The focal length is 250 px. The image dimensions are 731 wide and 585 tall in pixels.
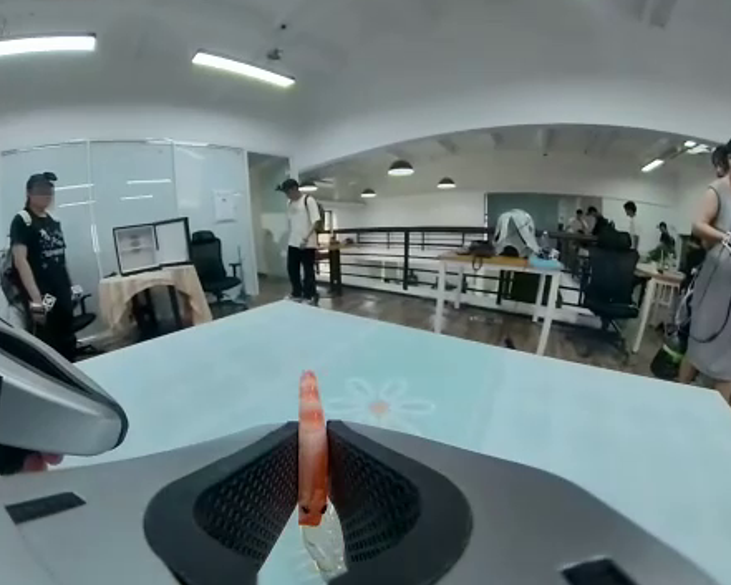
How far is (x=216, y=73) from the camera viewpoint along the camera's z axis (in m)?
2.269

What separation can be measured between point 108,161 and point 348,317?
10.571 feet

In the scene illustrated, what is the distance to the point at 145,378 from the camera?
0.338 meters

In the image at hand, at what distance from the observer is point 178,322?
7.065ft

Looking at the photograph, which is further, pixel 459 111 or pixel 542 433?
pixel 459 111

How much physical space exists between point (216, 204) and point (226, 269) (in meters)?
0.882

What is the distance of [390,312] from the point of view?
2782 millimetres

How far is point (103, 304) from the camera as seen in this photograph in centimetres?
152.3

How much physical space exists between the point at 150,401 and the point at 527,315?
10.291 feet

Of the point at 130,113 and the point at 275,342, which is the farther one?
the point at 130,113

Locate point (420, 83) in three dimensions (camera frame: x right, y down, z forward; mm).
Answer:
(733, -2472, 2517)

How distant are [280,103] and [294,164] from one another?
1.009 meters

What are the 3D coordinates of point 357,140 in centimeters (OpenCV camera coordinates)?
(-6.2, -207.9, 313.8)

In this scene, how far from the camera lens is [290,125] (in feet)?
11.438

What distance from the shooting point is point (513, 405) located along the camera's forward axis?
323 millimetres

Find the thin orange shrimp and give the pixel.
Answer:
[309,446]

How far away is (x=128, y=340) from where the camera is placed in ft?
5.948

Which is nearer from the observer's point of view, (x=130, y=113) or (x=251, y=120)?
(x=130, y=113)
